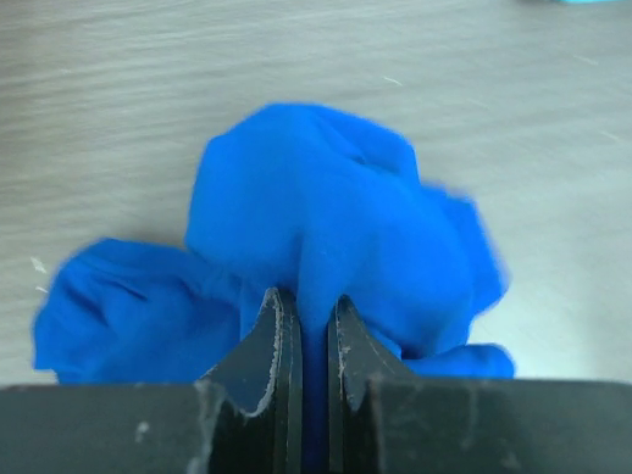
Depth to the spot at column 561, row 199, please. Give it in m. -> Somewhere near 0.359 m.
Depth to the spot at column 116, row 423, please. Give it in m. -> Somewhere near 0.032 m.
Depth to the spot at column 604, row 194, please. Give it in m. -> Somewhere near 0.360 m.
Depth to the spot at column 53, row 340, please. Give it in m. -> Somewhere near 0.300 m.
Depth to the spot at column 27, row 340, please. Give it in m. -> Somewhere near 0.338 m.
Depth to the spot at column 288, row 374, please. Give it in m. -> Somewhere near 0.083 m.
